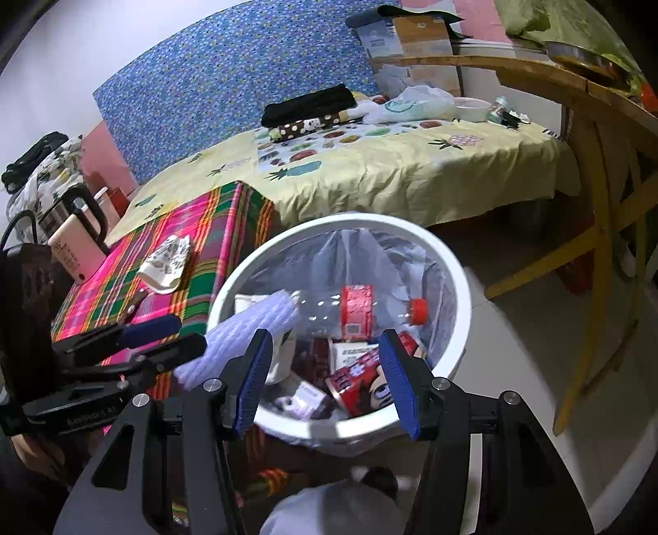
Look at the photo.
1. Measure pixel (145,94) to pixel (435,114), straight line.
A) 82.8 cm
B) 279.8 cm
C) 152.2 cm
C
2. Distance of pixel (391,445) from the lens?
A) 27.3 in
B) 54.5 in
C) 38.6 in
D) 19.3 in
D
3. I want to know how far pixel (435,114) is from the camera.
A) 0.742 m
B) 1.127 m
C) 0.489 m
A
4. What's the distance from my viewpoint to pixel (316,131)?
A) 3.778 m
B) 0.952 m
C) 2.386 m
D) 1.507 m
B
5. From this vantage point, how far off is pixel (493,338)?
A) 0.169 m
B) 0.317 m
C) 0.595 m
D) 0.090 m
C
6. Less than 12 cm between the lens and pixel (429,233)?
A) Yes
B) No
B
